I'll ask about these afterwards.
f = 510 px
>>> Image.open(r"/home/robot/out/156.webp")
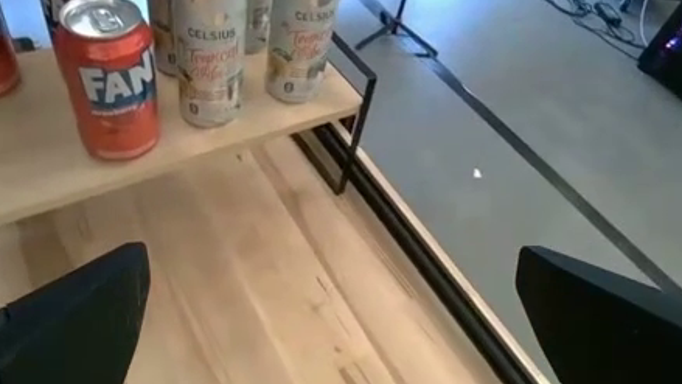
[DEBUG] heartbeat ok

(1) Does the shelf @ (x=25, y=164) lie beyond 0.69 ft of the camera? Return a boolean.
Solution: true
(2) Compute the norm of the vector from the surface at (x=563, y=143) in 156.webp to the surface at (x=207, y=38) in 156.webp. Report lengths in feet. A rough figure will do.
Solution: 7 ft
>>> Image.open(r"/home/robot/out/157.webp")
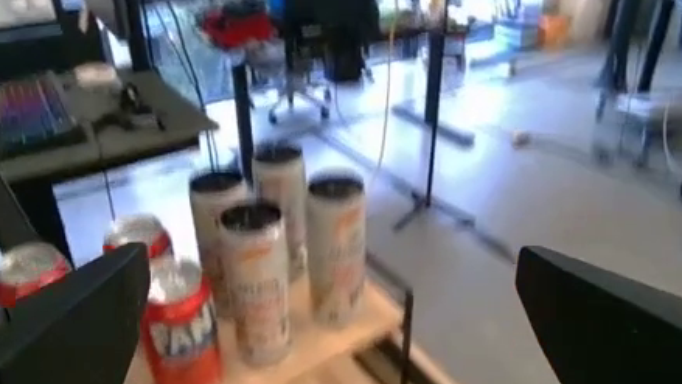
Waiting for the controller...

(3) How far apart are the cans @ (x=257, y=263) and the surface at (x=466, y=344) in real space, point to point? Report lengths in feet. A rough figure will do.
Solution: 5 ft
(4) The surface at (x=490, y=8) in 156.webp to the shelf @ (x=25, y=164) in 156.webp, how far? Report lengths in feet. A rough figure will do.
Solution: 9 ft
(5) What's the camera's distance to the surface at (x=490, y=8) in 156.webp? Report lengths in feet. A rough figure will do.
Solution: 9 ft
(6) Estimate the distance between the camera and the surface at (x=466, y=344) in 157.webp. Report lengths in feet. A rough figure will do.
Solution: 6 ft
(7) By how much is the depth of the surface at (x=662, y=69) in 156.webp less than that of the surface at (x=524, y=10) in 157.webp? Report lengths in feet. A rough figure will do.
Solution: 9 ft
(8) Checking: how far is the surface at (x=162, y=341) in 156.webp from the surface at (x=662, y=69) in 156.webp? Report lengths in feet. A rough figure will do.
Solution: 9 ft
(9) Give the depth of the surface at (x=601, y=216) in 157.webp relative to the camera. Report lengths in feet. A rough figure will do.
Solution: 8 ft
